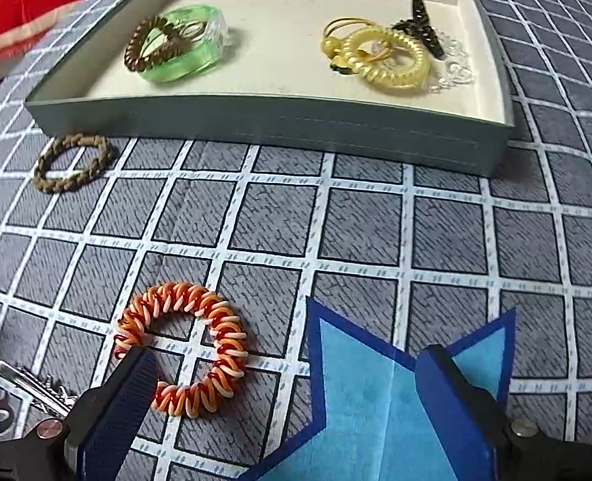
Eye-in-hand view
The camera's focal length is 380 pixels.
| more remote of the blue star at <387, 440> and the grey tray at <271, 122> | The grey tray |
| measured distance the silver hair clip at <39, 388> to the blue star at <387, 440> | 6.0 in |
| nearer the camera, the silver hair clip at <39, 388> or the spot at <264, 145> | The silver hair clip at <39, 388> |
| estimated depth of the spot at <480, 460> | 2.6 in |
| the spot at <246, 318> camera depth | 5.8 in |
